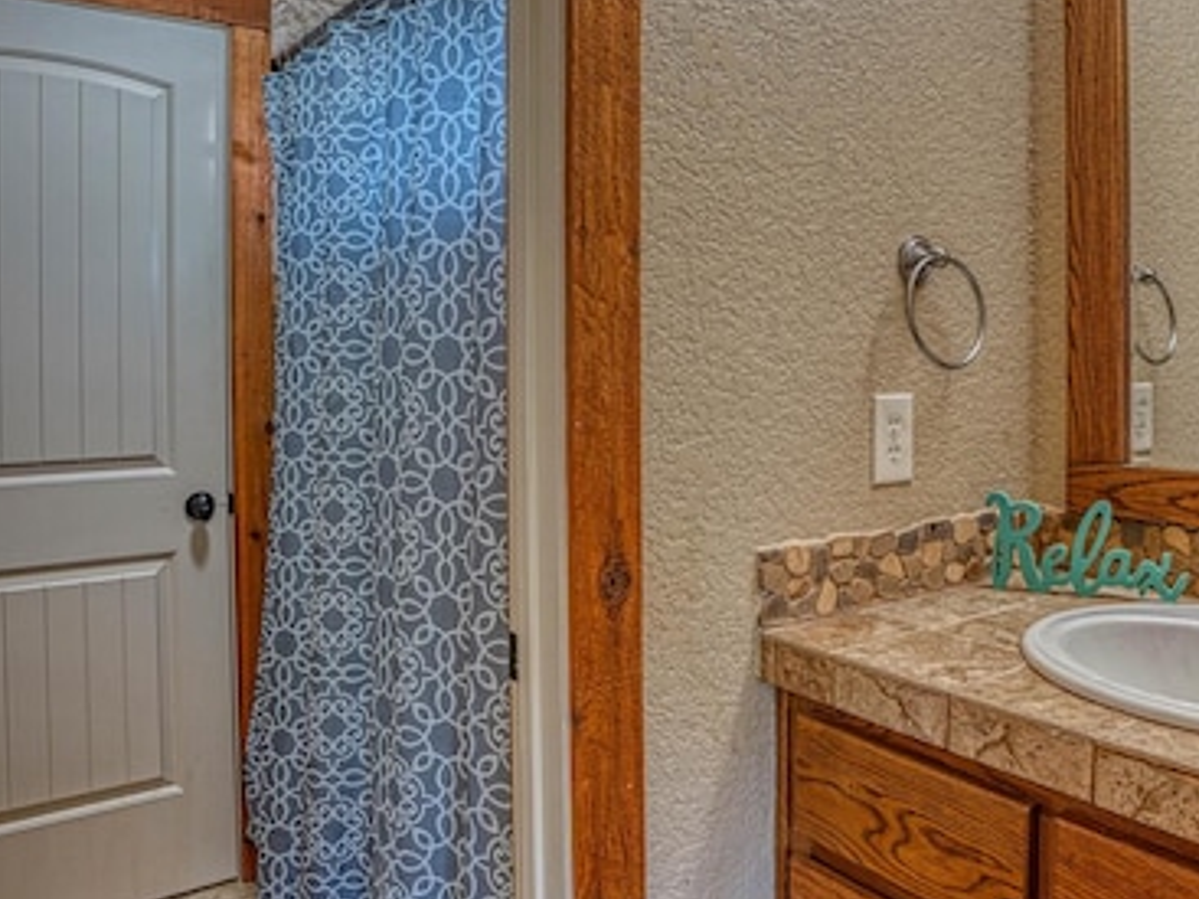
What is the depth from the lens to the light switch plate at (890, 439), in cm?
134.4
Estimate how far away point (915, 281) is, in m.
1.36
